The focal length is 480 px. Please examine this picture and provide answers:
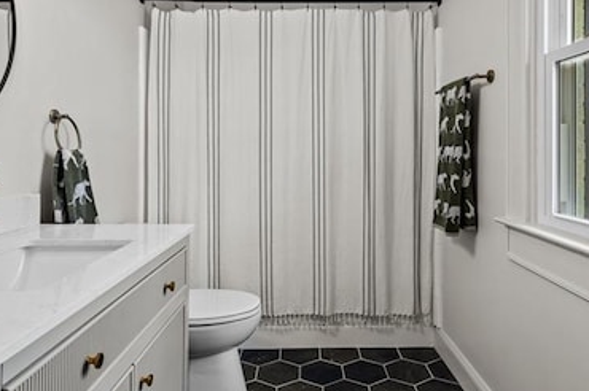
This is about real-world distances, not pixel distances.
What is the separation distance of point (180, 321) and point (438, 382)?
4.52 feet

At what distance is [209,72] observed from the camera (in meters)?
2.49

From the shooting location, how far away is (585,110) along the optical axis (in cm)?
137

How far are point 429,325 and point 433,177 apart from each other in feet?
2.62

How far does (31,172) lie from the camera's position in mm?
1557

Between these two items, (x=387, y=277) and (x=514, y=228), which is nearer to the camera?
(x=514, y=228)

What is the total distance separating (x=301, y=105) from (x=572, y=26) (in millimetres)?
1367

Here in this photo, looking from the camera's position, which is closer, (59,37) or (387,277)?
(59,37)

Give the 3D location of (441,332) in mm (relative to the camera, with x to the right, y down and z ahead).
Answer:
(757, 696, 2483)

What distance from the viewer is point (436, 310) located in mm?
2506

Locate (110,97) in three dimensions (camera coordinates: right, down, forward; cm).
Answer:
(-82, -44, 213)

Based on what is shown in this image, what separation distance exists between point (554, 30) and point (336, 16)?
1.24m

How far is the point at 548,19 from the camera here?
1487 millimetres

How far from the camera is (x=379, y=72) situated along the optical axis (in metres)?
2.48

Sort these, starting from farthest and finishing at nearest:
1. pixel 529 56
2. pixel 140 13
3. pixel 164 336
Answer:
pixel 140 13 → pixel 529 56 → pixel 164 336

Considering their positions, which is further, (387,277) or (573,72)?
(387,277)

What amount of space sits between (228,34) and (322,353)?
176 centimetres

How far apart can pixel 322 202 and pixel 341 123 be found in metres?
0.44

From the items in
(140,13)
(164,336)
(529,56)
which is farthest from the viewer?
(140,13)

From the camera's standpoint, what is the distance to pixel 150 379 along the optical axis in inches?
45.0

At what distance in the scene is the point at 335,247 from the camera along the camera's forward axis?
2.59 metres

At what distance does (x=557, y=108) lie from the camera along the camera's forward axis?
1.49 m

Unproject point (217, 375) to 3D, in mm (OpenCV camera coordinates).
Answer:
(-313, 731, 2027)
